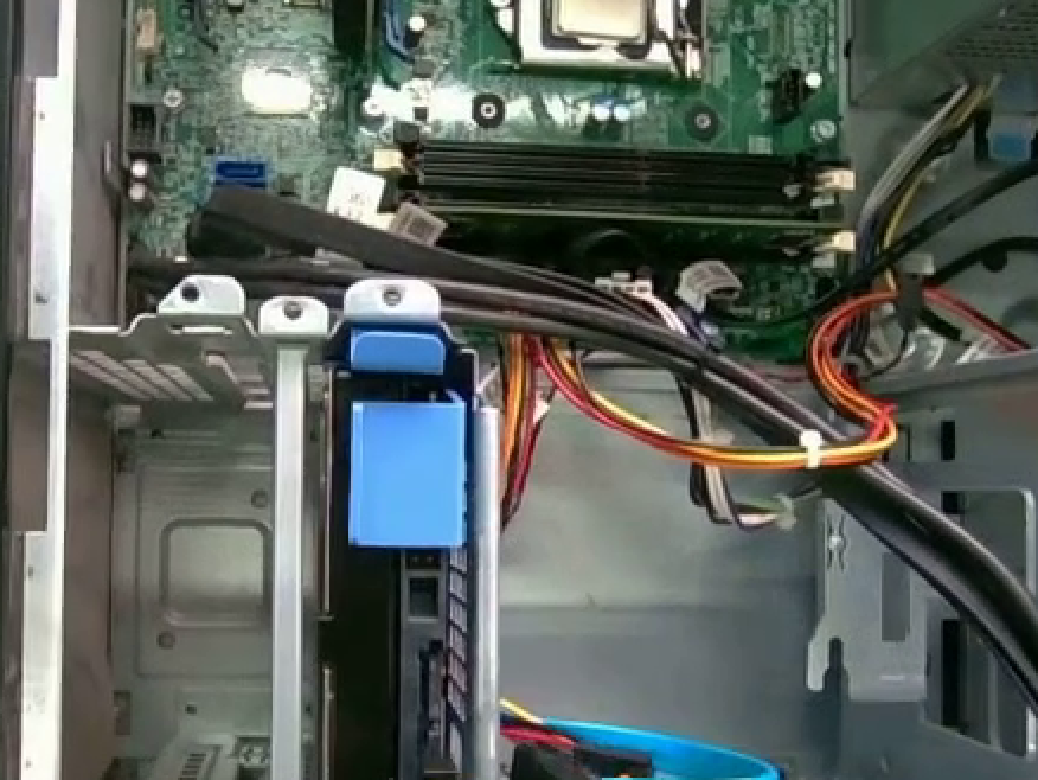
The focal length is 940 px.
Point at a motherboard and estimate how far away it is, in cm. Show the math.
Location: (584, 74)
Opposite edges: (126, 123), (840, 123)
Size in the image = 840 − 126 = 714 px
Real size ≈ 24.3 cm
Distance = focal length × real size ÷ size in the image = 940 × 24.3 ÷ 714 = 32.0 cm
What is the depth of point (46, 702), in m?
0.154
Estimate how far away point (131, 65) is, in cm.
30.6
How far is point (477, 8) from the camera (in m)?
0.316
